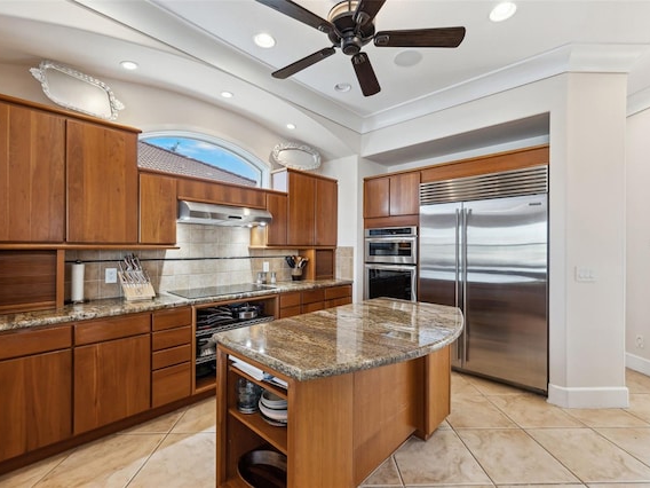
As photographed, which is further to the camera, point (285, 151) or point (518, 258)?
point (285, 151)

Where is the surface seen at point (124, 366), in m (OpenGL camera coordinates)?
(-1.43, -0.87, -2.15)

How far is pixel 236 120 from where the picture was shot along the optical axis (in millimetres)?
3588

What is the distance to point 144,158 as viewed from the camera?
9.49 feet

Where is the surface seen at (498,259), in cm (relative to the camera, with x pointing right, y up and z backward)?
(170, -15, -297)

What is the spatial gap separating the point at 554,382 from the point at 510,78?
283 cm

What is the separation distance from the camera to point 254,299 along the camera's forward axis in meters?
3.07

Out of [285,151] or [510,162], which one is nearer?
[510,162]

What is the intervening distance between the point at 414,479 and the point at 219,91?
350 cm

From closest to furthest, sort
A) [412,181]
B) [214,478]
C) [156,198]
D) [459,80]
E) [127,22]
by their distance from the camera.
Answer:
[214,478] → [127,22] → [156,198] → [459,80] → [412,181]

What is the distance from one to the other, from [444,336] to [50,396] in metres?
2.38

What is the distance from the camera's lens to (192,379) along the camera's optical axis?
2535mm

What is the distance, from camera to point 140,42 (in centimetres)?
220

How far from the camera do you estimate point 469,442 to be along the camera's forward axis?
6.91 ft

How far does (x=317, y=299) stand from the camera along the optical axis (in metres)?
3.68

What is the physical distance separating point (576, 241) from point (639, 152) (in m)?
1.75

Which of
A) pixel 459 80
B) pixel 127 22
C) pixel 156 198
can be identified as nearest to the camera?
pixel 127 22

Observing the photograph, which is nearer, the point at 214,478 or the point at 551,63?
the point at 214,478

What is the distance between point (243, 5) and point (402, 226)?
2.69 metres

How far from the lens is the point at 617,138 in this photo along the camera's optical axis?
257 cm

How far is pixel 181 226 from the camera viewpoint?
309 centimetres

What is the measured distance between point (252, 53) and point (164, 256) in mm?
2040

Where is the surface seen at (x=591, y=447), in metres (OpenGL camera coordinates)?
(1.80, -1.38, -2.06)
